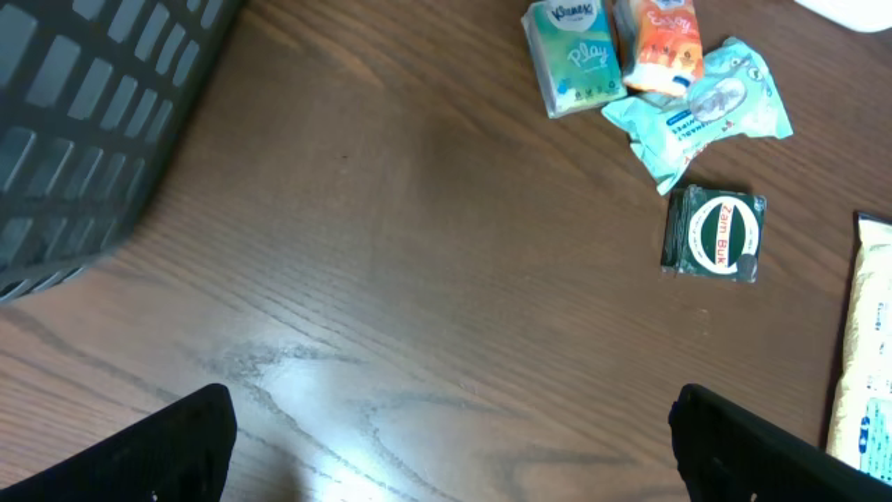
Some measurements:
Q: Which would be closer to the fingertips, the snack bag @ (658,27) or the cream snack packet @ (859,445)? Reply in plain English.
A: Of the cream snack packet @ (859,445) and the snack bag @ (658,27), the fingertips are closer to the snack bag.
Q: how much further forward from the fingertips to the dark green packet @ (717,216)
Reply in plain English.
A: The fingertips would draw even with the dark green packet @ (717,216) after a forward move of 23.0 cm.
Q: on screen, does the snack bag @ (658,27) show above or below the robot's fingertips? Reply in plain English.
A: The snack bag @ (658,27) appears above the robot's fingertips in the picture.
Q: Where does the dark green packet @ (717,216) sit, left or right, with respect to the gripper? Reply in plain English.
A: For alignment with the dark green packet @ (717,216), the direction of travel is right.
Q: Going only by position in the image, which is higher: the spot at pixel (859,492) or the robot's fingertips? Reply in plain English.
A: In the image, the robot's fingertips appear higher than the spot at pixel (859,492).
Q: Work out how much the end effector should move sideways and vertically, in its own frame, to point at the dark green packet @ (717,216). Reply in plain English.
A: In the gripper's frame, pointing the fingers straight at the dark green packet @ (717,216) calls for a shift of 19.2 cm to the right and 4.7 cm down.
